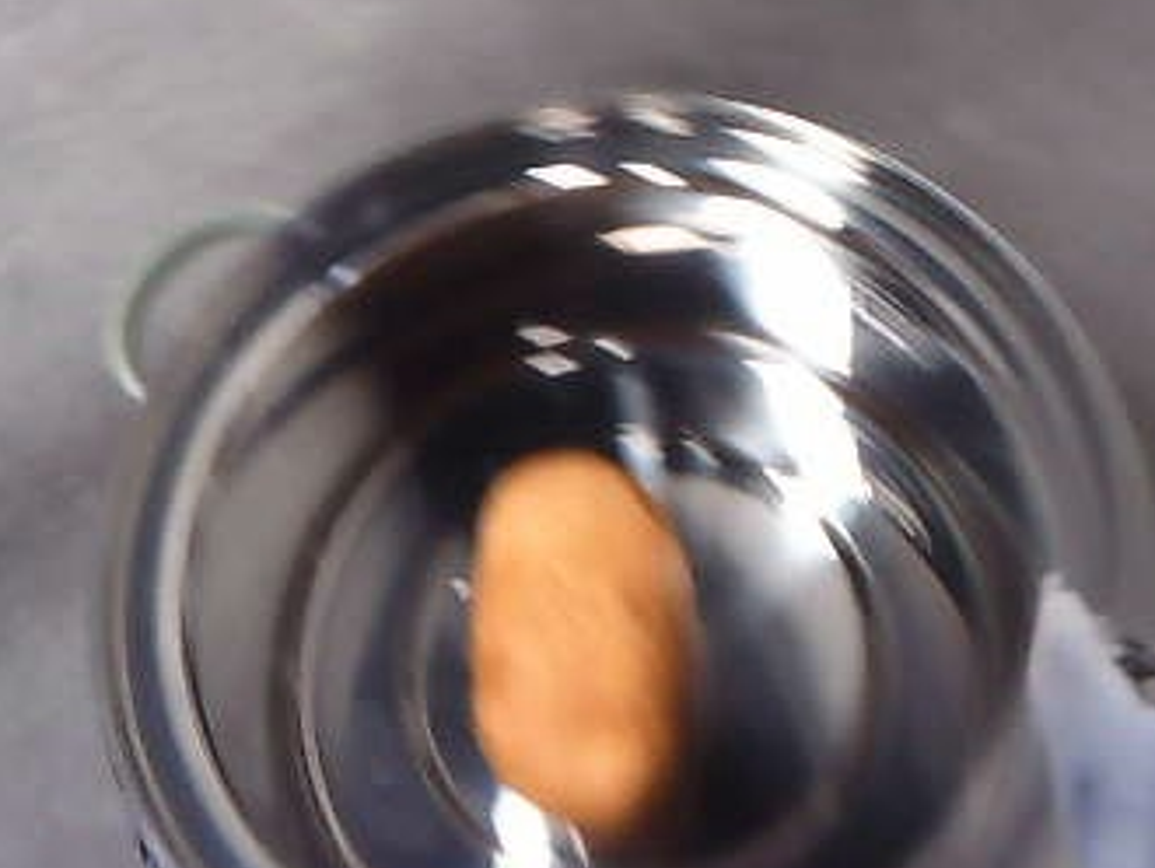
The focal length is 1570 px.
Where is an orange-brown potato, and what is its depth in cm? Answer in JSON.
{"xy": [579, 642], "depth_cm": 37.5}
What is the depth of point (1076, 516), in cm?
34.6
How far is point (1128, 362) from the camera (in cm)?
50.3
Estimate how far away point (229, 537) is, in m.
0.410
